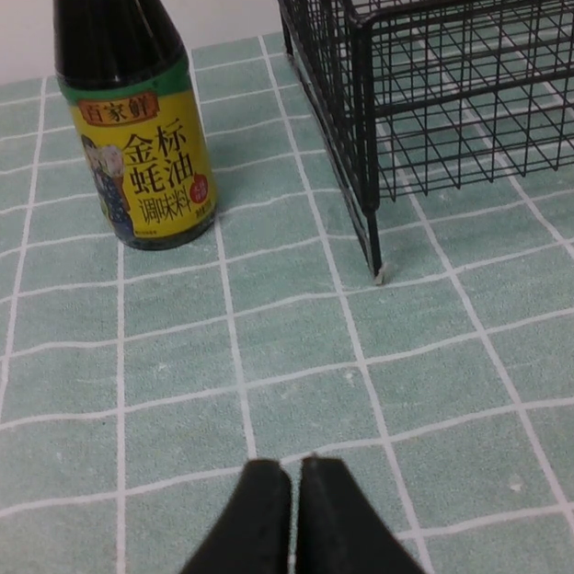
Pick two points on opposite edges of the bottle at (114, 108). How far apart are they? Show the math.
Physical size ≈ 5.2 cm
Edge pixels: (72, 118), (193, 92)
Size in the image = √((193 - 72)² + (118 - 92)²) = 124 px
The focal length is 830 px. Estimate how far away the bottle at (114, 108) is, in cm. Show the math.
Distance from the camera = focal length · physical size / size in the image = 830 · 5.2 / 124 = 34.8 cm
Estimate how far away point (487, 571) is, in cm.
25.1
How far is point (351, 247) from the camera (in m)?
0.379
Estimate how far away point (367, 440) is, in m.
0.294
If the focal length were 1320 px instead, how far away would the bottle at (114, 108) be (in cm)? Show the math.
Distance from the camera = focal length · physical size / size in the image = 1320 · 5.2 / 124 = 55.4 cm
